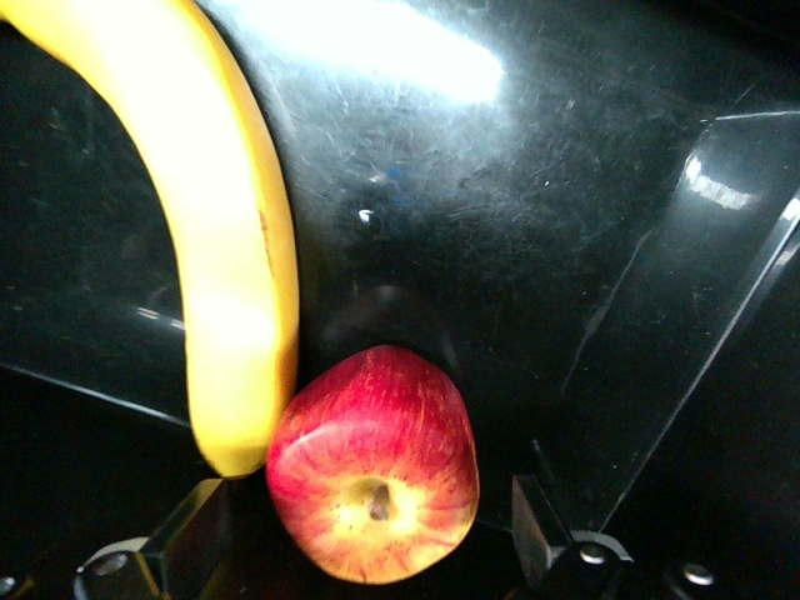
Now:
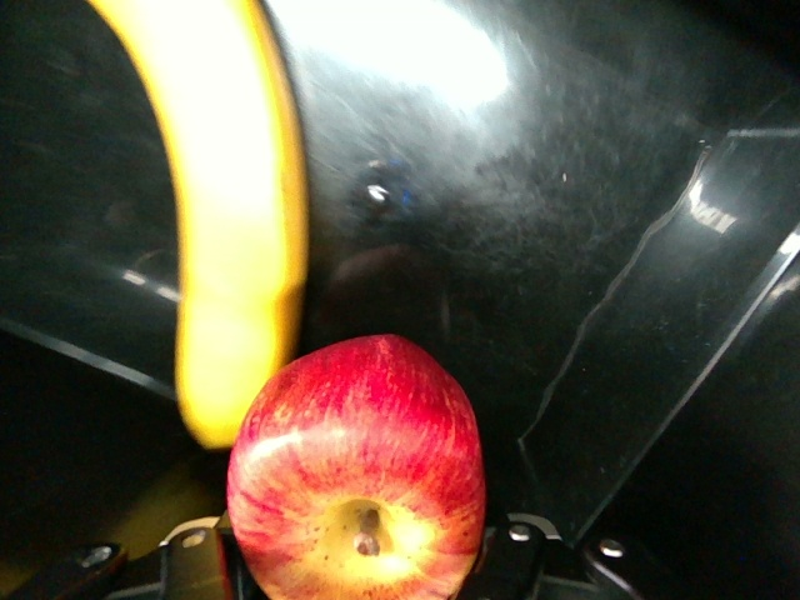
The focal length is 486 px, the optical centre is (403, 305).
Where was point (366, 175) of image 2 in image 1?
[353, 199]
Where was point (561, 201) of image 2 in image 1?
[547, 207]
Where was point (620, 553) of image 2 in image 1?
on the gripper
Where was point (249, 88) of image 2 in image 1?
[228, 132]
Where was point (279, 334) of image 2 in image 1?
[281, 362]
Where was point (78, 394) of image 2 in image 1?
[98, 433]
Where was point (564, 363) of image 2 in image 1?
[565, 364]
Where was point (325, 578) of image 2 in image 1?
moved
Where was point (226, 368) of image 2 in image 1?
[234, 398]
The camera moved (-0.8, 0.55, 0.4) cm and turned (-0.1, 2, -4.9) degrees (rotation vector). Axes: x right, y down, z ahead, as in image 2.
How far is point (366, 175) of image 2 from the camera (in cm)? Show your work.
Same point in image 1: (353, 199)
Lens distortion: small
With the camera's turn undone = (353, 199) rotated by (0.1, -2, 4.9) degrees = (345, 193)
Disparity in x = 345 - 366 = -21 px
Pixels from centre = 345 - 403 = -58 px
Depth = (focal length * move right - pixels from centre * move ahead) / disparity = (486 * (-0.8) - (-58) * 0.4) / (-21) = (-388.8 - (-23.2)) / (-21) = -365.6 / (-21) = 17.4 cm
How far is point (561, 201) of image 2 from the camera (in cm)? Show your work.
Same point in image 1: (547, 207)
Lens distortion: small
With the camera's turn undone = (547, 207) rotated by (0.1, -2, 4.9) degrees = (537, 219)
Disparity in x = 537 - 561 = -24 px
Pixels from centre = 537 - 403 = 134 px
Depth = (focal length * move right - pixels from centre * move ahead) / disparity = (486 * (-0.8) - 134 * 0.4) / (-24) = (-388.8 - 53.6) / (-24) = -442.4 / (-24) = 18.4 cm
